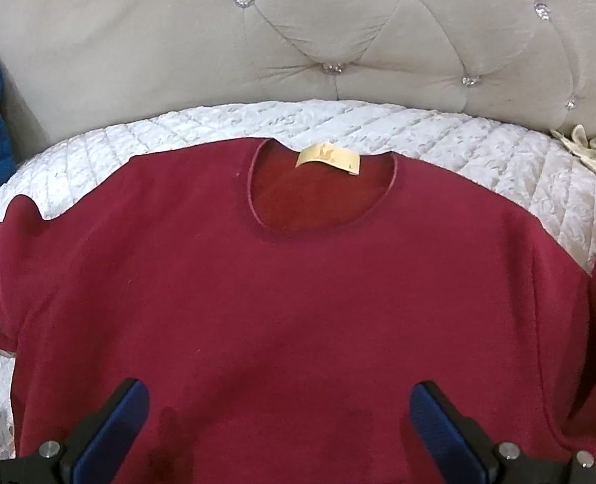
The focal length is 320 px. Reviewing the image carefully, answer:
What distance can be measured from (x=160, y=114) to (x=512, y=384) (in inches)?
18.02

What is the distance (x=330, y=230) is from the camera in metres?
0.19

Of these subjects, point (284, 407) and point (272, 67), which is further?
point (272, 67)

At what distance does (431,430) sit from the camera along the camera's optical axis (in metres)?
0.08

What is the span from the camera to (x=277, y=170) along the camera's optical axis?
23.3 centimetres

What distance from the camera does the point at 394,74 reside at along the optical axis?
299mm

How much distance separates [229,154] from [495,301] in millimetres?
213

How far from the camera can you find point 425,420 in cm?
8.8

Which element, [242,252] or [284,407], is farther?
[242,252]

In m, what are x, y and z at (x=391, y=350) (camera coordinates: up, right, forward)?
(-0.050, 0.046, 0.140)

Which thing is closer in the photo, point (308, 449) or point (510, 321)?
point (308, 449)

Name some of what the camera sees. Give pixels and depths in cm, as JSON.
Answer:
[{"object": "beige tufted headboard", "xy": [342, 27], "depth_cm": 26.4}, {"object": "yellow label", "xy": [327, 159], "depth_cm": 22.5}, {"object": "white quilted bedspread", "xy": [522, 181], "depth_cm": 22.4}, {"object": "dark red short-sleeved T-shirt", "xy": [291, 310], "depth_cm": 15.7}]

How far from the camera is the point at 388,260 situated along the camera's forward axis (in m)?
0.17

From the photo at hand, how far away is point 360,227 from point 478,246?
77 mm

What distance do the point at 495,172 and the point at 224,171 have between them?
0.23 m

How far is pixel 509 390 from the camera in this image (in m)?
0.12

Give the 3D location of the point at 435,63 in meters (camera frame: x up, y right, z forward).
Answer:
(0.195, 0.146, 0.274)

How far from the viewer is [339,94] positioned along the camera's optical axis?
0.33 m
